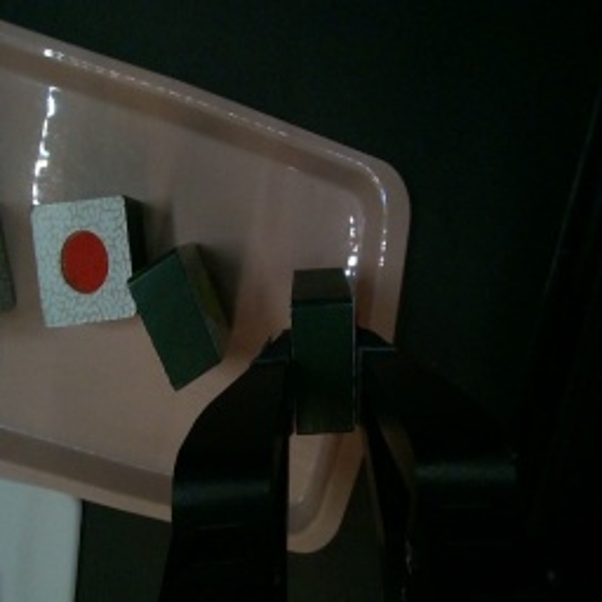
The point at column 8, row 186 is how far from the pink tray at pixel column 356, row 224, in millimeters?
158
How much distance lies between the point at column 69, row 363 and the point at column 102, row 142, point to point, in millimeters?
80
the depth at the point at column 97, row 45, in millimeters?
157
